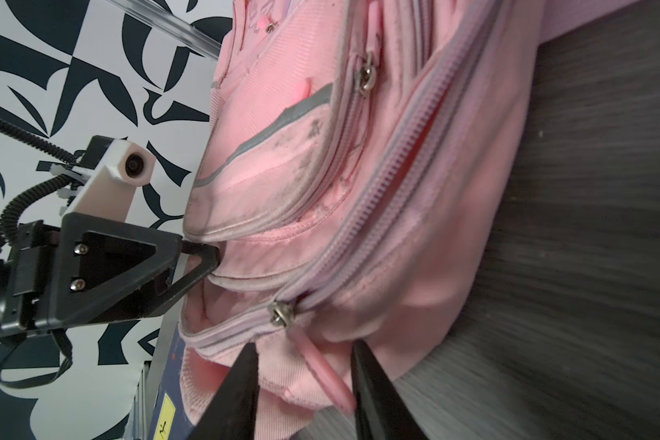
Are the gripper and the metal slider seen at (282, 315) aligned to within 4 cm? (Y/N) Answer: Y
